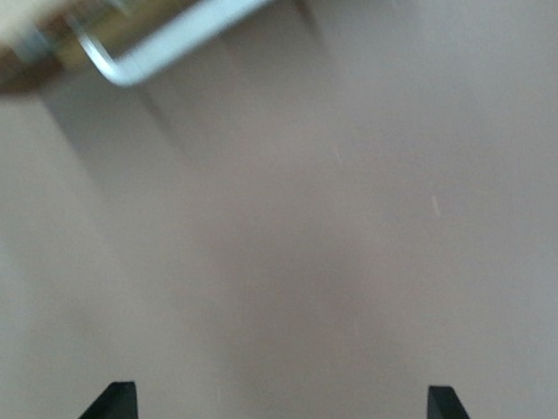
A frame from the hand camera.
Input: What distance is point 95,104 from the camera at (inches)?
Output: 19.7 inches
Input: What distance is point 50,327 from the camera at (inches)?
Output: 22.2 inches
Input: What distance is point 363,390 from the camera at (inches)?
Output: 20.0 inches
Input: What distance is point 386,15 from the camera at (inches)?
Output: 17.0 inches
